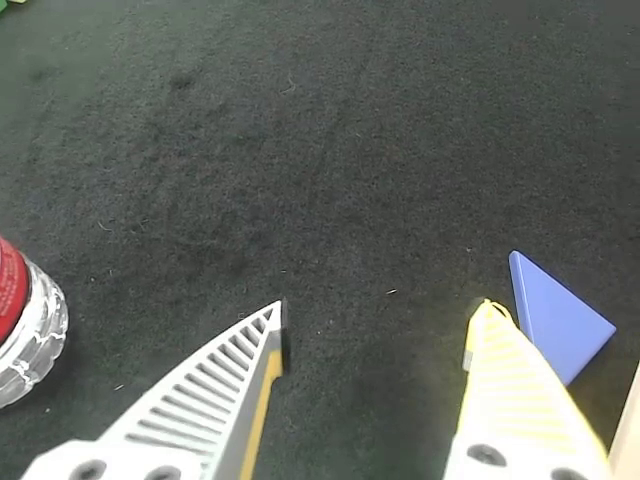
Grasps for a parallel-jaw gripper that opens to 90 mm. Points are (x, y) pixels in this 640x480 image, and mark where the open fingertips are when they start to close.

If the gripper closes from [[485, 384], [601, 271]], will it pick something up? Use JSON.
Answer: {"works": true}

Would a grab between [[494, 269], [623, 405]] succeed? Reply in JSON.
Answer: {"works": false, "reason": "slips"}

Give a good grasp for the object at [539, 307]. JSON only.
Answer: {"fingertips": [[496, 350], [574, 278]]}

